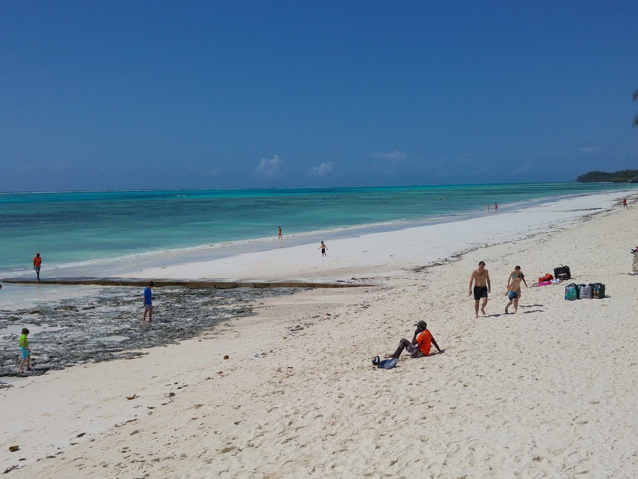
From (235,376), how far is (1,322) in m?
10.2

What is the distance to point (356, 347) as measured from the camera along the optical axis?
41.2ft

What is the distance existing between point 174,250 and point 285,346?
83.6 feet

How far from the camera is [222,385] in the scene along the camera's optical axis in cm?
1116

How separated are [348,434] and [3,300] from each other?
60.6 ft

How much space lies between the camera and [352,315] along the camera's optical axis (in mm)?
16348

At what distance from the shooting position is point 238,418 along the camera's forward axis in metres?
9.20

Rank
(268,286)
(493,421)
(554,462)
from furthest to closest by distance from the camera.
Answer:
(268,286) > (493,421) > (554,462)

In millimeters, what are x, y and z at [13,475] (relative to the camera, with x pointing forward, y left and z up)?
(8406, 3945, -3059)

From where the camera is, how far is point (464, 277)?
2107 centimetres

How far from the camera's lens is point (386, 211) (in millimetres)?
79493

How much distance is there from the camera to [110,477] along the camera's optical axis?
7883 millimetres

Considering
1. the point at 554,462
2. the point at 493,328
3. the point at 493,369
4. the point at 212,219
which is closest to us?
the point at 554,462

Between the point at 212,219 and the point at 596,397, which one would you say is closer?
the point at 596,397

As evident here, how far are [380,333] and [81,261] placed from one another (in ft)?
82.4

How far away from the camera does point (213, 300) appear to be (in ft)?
68.7

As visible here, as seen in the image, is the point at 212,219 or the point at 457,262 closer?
the point at 457,262

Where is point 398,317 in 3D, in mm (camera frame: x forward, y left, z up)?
(15056, -1911, -1882)

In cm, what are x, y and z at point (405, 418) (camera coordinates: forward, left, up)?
(819, -114, -235)

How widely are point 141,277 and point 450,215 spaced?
4383 cm

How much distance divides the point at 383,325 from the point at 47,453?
301 inches

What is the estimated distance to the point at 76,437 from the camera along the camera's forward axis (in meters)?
9.53

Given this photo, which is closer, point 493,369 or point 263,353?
point 493,369
